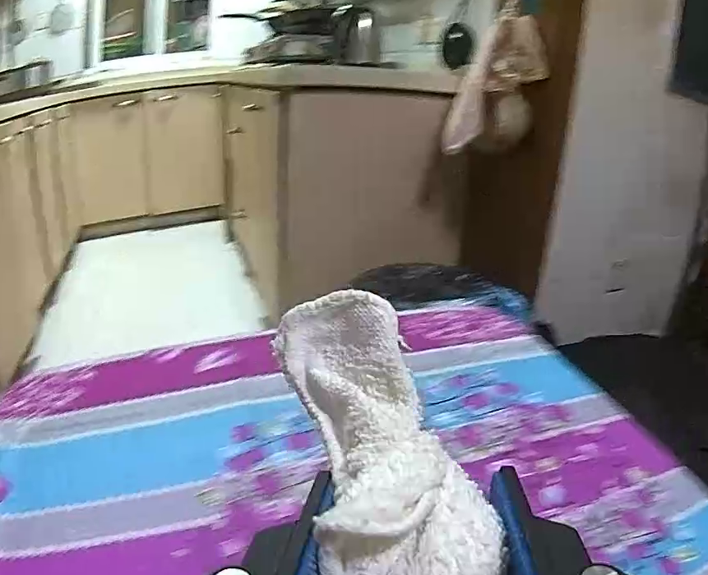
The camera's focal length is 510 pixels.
how far is it the surface at (218, 0) to the surface at (694, 136) approx. 8.6 feet
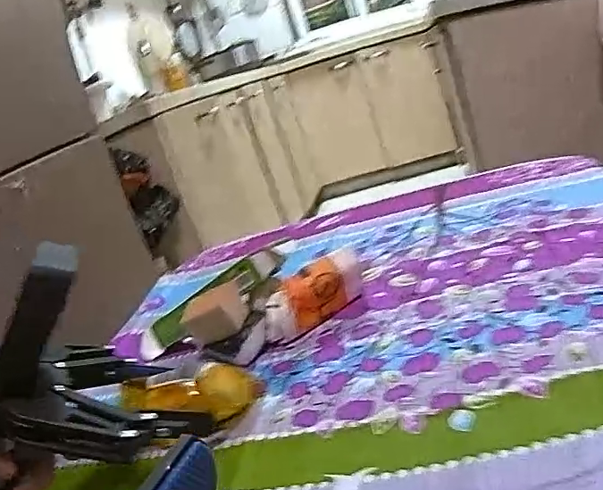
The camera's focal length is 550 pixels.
how far is it the surface at (198, 406) to the surface at (300, 195) approx. 7.8 feet
